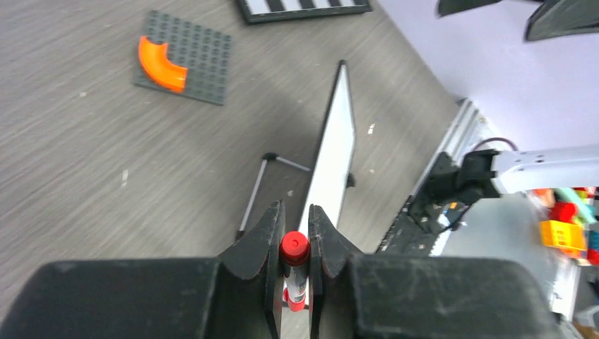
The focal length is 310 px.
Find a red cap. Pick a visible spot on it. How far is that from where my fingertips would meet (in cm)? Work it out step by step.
Where the fingertips would meet: pixel (294, 208), depth: about 14.9 cm
Red cap: pixel (294, 243), depth: about 10.3 cm
Ahead = object depth - fingertip depth = 10.3 - 14.9 = -4.6 cm
Right of the fingertips: about 0.1 cm
Down from the fingertips: about 0.6 cm
Total distance = sqrt(ahead^2 + right^2 + down^2) = sqrt((-4.6)^2 + 0.1^2 + 0.6^2) = 4.6 cm
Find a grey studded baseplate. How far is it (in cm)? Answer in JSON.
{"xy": [198, 51], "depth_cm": 47.5}
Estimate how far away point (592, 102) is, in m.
0.643
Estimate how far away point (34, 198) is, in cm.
35.1
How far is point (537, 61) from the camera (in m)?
0.649
